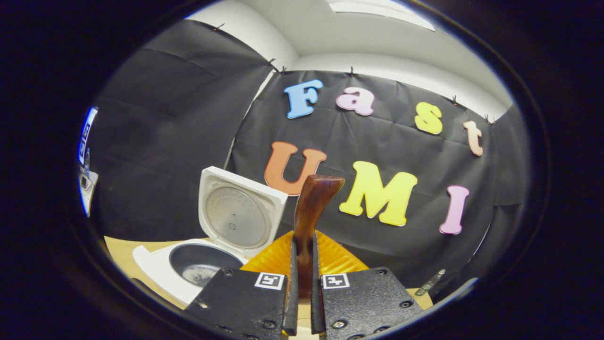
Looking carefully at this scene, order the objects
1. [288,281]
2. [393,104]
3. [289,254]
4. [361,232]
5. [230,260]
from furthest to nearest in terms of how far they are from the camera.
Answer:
[393,104] > [361,232] > [230,260] > [289,254] > [288,281]

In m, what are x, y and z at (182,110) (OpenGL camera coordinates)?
(-0.752, 0.448, -0.652)

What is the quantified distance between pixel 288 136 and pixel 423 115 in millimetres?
877

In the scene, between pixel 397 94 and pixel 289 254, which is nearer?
pixel 289 254

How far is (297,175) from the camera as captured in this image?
31.30 inches

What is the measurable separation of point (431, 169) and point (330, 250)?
849 mm

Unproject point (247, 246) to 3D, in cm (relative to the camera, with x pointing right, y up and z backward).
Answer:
(-14.3, -21.8, -33.9)

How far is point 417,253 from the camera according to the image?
50.5 centimetres

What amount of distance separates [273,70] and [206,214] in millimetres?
1389

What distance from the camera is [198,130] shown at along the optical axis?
2.584 ft

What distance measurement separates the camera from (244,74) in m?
0.906

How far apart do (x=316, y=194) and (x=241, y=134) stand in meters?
0.915

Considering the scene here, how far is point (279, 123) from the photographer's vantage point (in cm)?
88.2

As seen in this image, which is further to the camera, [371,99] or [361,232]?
[371,99]

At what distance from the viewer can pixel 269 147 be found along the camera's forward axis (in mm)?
850

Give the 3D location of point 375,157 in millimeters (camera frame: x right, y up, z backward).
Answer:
(385, 97, -735)

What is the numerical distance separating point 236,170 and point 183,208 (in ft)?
1.623

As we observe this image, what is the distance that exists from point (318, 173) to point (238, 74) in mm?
1066

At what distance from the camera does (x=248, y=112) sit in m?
0.917

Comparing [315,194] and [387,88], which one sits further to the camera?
[387,88]

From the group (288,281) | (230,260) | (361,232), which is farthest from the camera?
(361,232)

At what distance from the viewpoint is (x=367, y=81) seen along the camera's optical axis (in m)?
0.835

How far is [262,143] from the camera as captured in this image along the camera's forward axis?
857 millimetres
